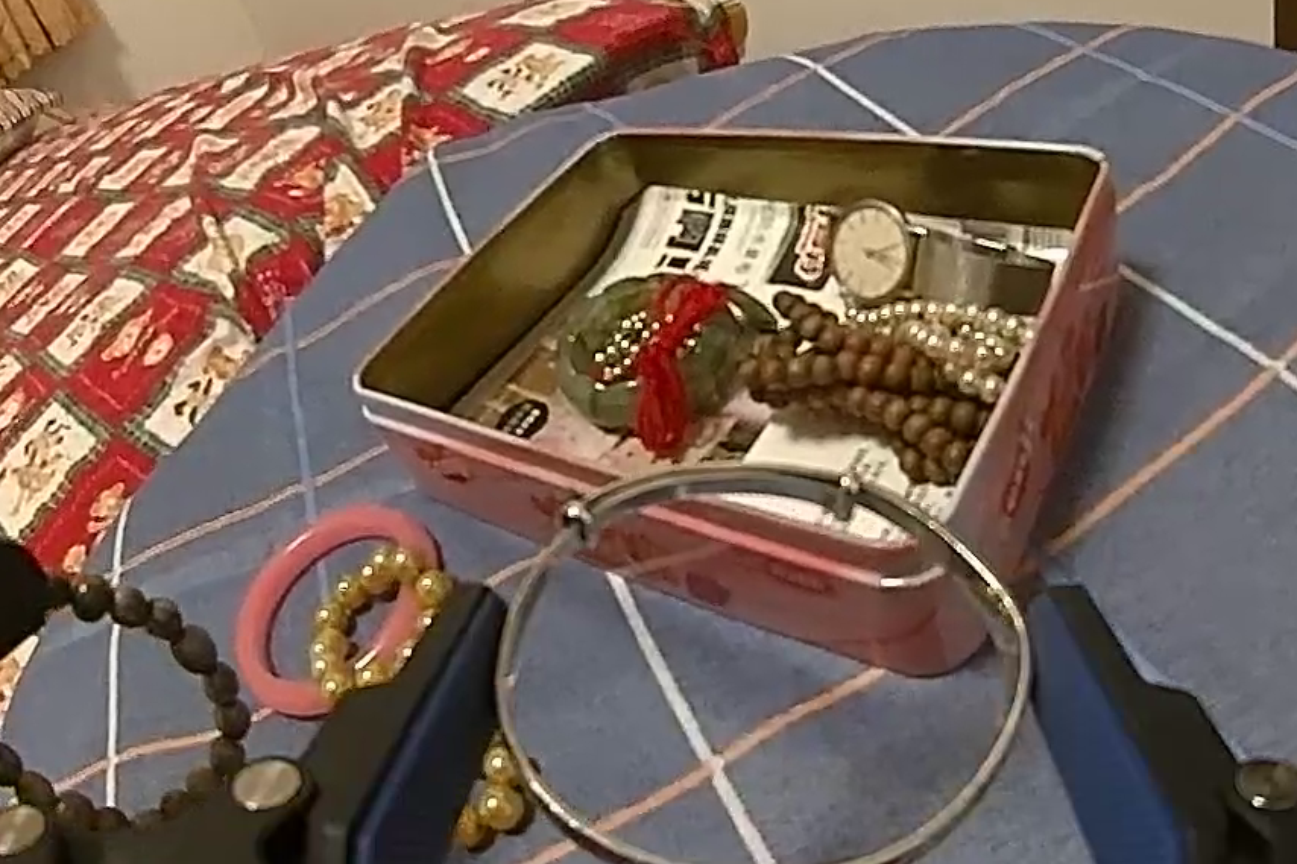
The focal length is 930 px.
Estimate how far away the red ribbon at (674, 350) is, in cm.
28.0
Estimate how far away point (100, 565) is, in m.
0.294
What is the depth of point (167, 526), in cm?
30.5
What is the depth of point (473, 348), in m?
0.316
